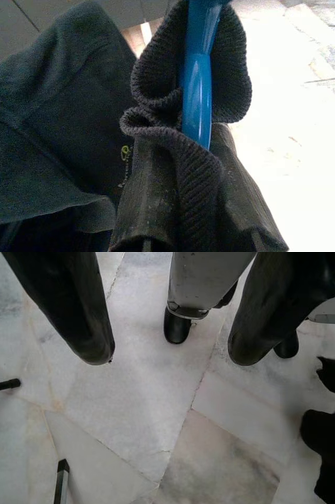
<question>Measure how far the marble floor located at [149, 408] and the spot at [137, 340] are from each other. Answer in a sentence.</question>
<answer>Between the marble floor located at [149, 408] and the spot at [137, 340], the distance is 181 millimeters.</answer>
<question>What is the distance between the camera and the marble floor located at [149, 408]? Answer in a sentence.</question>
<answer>The estimated depth of the marble floor located at [149, 408] from the camera is 616 millimeters.</answer>
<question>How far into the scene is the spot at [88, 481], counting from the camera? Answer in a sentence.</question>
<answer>The spot at [88, 481] has a depth from the camera of 609 millimeters.</answer>
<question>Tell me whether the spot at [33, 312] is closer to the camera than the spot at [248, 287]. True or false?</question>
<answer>False</answer>
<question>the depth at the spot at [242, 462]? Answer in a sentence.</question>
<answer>The z-distance from the camera to the spot at [242, 462] is 623 millimeters.</answer>
